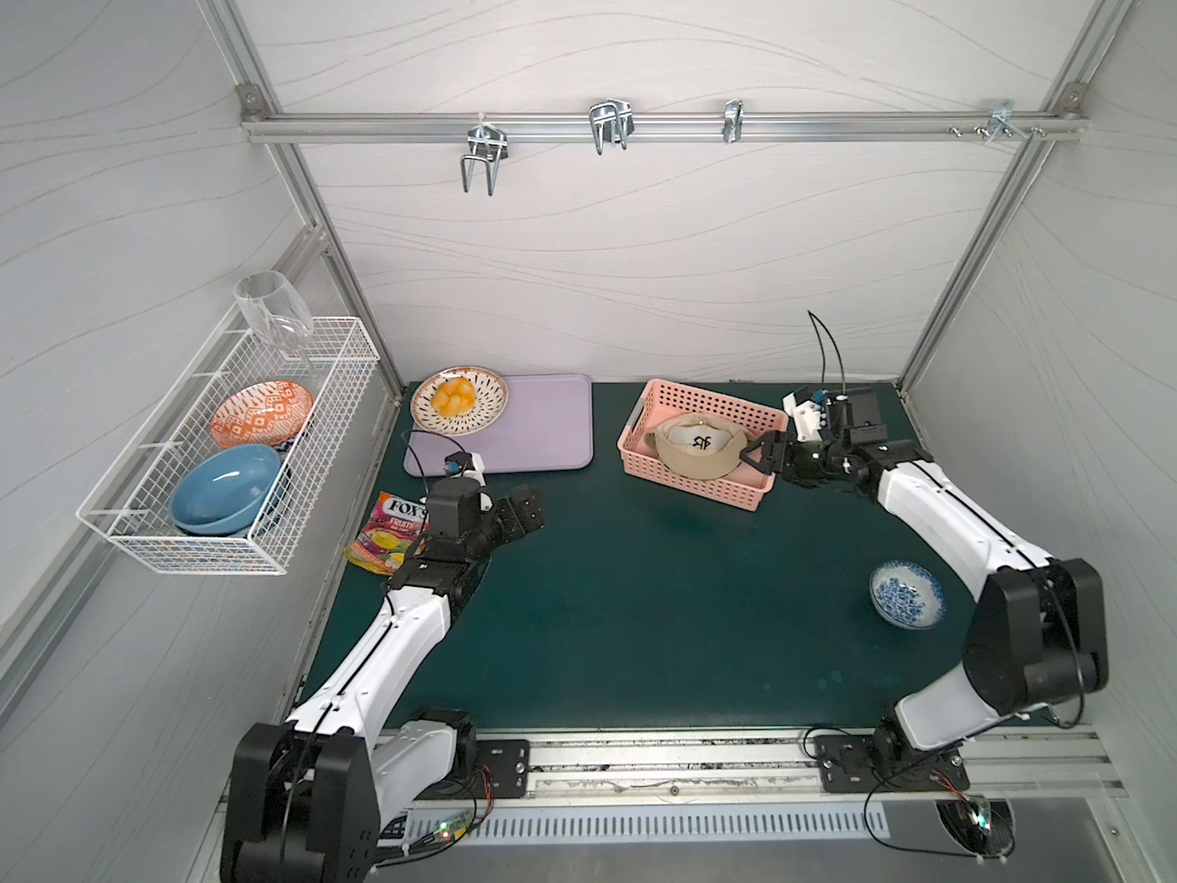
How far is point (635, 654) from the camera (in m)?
0.870
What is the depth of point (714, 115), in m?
0.820
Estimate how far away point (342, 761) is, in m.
0.398
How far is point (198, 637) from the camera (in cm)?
69.4
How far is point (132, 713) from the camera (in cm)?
59.8
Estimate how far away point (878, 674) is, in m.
0.836
